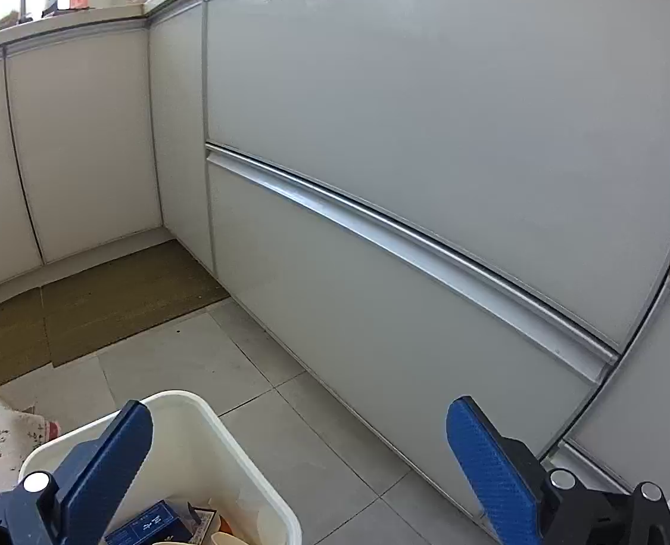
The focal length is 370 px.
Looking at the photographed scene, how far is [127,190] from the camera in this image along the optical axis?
93.2cm

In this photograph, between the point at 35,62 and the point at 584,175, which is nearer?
the point at 584,175

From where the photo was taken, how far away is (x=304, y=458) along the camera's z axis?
56.3 centimetres

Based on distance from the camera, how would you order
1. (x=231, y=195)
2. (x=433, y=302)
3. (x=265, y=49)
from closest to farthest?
(x=433, y=302) → (x=265, y=49) → (x=231, y=195)

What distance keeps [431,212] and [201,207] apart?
591mm

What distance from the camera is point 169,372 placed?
68.6 centimetres

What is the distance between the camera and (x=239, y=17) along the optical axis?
46.2 centimetres

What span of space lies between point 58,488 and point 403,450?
51.0 cm

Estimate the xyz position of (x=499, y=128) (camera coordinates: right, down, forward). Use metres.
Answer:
(0.139, -0.121, 0.269)

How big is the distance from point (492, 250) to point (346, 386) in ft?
1.099

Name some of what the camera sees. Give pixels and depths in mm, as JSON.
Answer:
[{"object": "tiled floor", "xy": [355, 504], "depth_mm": 499}, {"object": "bin", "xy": [248, 463], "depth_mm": 286}]

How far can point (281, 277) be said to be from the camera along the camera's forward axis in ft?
1.971

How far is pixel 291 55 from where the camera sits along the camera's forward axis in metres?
0.417

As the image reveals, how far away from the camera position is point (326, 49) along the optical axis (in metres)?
0.374

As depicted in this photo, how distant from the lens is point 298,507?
1.589 ft

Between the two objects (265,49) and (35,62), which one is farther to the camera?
(35,62)

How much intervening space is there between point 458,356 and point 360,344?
161 mm

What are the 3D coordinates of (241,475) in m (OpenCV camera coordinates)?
(-0.084, 0.187, 0.295)
